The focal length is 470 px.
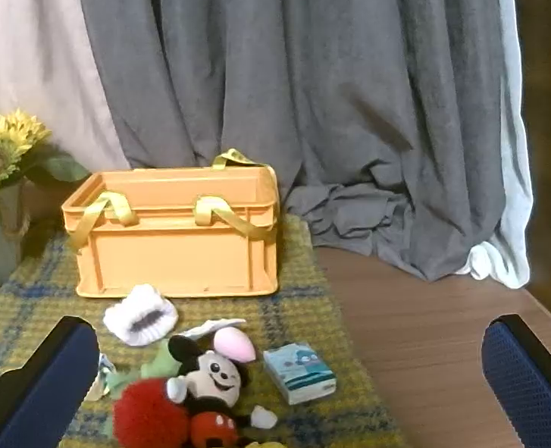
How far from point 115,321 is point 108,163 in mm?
375

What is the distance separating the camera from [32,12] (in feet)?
2.096

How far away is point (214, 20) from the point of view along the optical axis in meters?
0.688

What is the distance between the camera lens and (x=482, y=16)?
55.0cm

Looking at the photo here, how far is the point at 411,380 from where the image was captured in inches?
18.77

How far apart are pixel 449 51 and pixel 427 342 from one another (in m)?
0.380

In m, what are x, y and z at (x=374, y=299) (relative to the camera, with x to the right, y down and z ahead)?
(0.138, 0.109, 0.647)

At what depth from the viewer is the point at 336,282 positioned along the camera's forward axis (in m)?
0.699

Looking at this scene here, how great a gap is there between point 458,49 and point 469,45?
0.69 inches

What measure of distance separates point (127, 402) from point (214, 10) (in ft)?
1.908

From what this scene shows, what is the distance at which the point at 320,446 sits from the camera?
0.391m

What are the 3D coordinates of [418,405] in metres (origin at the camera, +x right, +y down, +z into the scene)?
(0.144, 0.189, 0.440)

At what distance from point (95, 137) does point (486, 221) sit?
66.6 centimetres

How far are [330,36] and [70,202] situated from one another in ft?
1.484

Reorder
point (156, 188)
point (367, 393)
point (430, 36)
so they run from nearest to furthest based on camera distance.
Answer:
point (367, 393), point (430, 36), point (156, 188)

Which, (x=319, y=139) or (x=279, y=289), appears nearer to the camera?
(x=279, y=289)

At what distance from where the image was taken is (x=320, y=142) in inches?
31.17

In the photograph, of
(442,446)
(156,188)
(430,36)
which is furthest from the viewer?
(156,188)

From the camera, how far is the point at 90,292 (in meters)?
0.622

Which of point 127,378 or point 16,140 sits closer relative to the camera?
point 127,378

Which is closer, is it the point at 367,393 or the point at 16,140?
the point at 367,393

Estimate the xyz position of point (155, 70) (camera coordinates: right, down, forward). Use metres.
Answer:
(-0.189, -0.236, 0.687)

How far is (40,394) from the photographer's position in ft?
0.257
